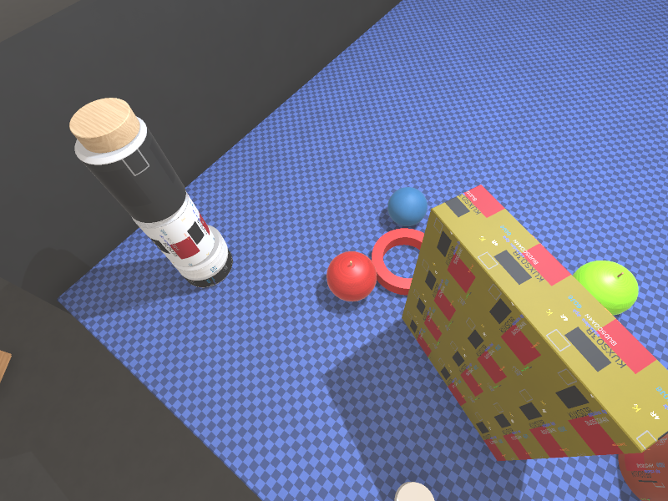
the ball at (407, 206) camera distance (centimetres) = 59.2
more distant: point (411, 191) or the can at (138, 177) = point (411, 191)
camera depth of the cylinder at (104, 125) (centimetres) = 35.4
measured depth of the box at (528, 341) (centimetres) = 27.9
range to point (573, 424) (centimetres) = 27.3
